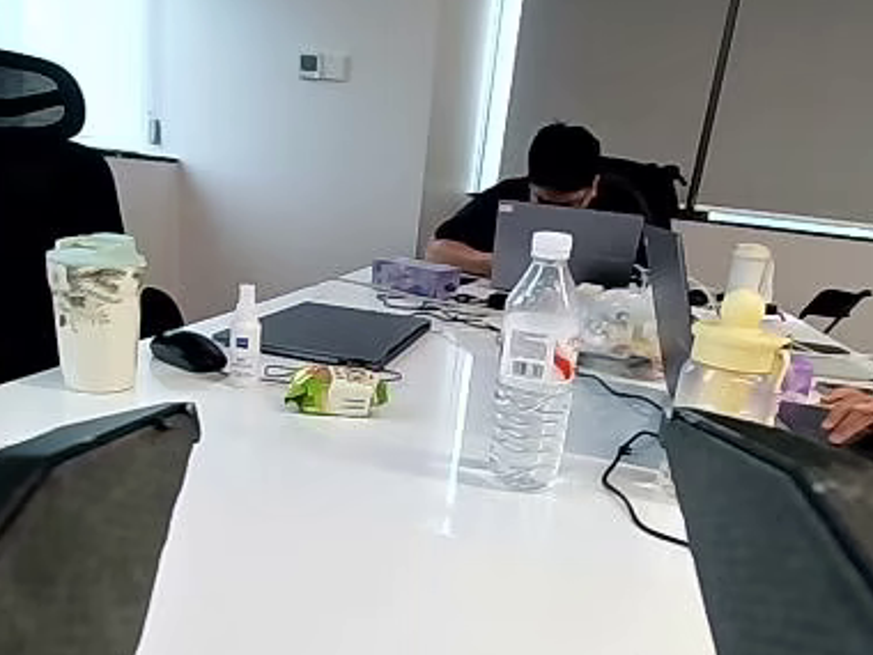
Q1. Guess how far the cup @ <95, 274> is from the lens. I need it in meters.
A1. The camera is 0.670 meters from the cup @ <95, 274>.

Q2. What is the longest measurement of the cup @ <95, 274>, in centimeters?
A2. I'd put the cup @ <95, 274> at 15.9 centimeters.

